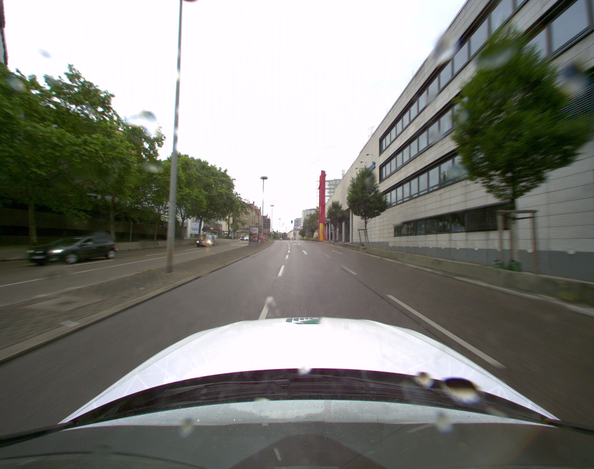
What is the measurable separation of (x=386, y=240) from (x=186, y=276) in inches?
928

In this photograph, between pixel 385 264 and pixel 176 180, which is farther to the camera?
pixel 385 264

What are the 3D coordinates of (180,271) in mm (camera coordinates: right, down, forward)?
(-4749, 1470, 8735)

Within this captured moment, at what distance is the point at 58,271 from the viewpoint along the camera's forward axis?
9391 mm

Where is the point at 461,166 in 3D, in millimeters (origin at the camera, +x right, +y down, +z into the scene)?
(5631, -2311, 7802)

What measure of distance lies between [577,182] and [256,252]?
19187 millimetres

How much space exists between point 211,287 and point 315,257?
9.81 m

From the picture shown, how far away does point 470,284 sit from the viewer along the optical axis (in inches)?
262

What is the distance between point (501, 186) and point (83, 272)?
52.4 feet

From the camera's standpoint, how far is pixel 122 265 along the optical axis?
35.2ft

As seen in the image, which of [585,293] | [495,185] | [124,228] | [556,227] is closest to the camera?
[585,293]

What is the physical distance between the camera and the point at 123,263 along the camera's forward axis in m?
12.0

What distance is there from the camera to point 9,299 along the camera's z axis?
16.6ft

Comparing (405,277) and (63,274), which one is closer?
(405,277)

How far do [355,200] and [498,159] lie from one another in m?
14.5

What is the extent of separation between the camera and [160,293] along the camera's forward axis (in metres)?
5.82

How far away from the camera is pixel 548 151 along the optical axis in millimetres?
6073

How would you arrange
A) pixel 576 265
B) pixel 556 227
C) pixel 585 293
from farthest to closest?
pixel 556 227 → pixel 576 265 → pixel 585 293

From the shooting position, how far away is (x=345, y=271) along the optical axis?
9.21 metres

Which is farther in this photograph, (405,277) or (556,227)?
(556,227)

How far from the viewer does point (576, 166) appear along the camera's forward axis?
28.2 ft

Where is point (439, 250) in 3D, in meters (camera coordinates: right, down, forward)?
(10.41, 1.32, 16.72)

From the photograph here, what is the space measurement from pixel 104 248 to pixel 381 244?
87.4 feet
